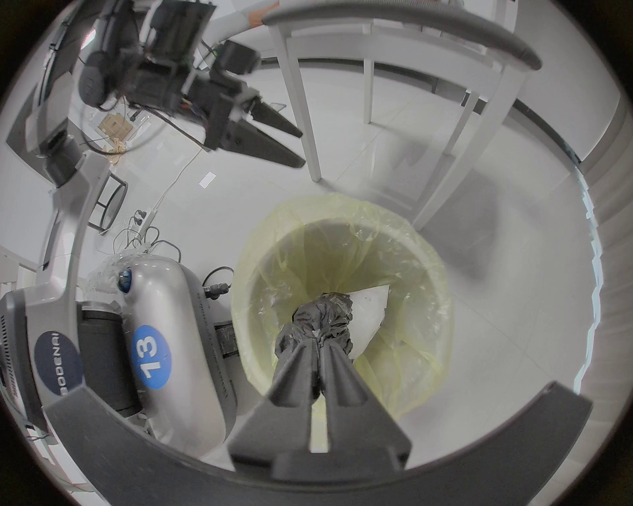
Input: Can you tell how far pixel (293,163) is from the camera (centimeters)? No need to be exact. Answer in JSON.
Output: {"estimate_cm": 15}
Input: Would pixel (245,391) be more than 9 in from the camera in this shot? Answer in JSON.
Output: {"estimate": true}
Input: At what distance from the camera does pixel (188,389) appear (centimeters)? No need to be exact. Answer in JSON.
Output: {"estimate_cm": 16}
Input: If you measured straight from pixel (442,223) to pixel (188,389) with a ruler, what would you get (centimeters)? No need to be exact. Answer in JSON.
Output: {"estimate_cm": 64}
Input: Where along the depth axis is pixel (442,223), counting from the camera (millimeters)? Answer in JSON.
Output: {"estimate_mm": 407}
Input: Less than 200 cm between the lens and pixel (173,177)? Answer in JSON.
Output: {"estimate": true}
